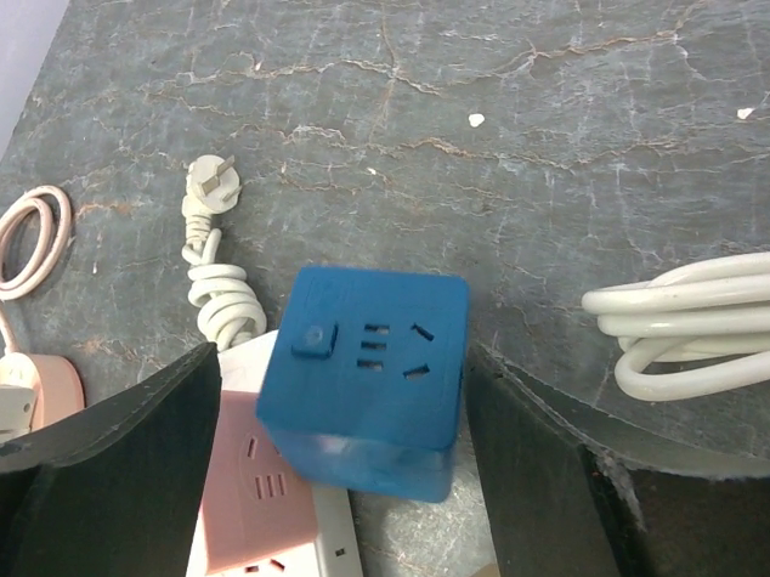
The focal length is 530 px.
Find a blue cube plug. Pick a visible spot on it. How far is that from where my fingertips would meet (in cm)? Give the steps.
Where the fingertips would meet: pixel (341, 352), depth ≈ 15.0 cm
Blue cube plug: pixel (358, 403), depth ≈ 14.3 cm
Ahead = object depth − fingertip depth = 14.3 − 15.0 = -0.7 cm
Right of the fingertips ≈ 0.5 cm
Down from the fingertips ≈ 1.3 cm
Total distance = √(ahead² + right² + down²) = √((-0.7)² + 0.5² + 1.3²) = 1.6 cm
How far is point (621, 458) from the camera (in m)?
0.070
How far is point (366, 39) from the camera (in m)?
0.280
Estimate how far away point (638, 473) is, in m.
0.061
